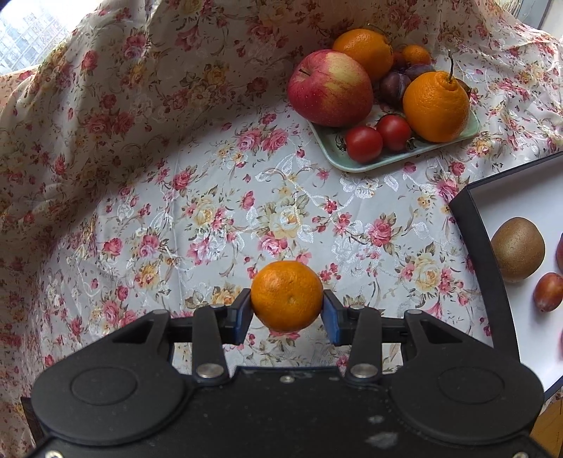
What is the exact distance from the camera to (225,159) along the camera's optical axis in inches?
10.32

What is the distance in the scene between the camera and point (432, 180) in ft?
0.710

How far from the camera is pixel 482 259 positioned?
17.0 cm

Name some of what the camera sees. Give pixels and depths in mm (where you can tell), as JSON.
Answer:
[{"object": "reddish plum", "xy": [547, 291]}, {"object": "brown kiwi", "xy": [517, 248]}, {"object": "pale green rectangular tray", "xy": [393, 158], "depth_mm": 226}, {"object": "small orange mandarin", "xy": [287, 296], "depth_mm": 119}, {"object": "black-rimmed white board", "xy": [473, 228], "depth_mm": 175}, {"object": "red-yellow apple", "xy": [330, 87], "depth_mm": 188}]

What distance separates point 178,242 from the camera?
0.241m

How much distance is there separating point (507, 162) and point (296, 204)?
0.243 metres

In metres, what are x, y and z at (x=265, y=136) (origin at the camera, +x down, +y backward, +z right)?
(-0.099, -0.262, -0.024)

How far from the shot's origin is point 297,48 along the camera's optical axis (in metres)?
0.237

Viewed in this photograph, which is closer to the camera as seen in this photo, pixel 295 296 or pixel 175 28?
pixel 295 296

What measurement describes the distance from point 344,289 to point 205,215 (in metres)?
0.146

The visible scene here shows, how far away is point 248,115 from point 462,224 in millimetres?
250

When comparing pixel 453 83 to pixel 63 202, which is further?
pixel 63 202

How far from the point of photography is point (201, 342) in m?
0.068

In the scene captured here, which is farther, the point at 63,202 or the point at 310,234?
the point at 63,202

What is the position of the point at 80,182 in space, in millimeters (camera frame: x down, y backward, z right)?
(-65, -263, -279)

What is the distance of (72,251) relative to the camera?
0.268m

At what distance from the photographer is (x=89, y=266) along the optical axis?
0.836 feet

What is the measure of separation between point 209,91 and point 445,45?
337 millimetres
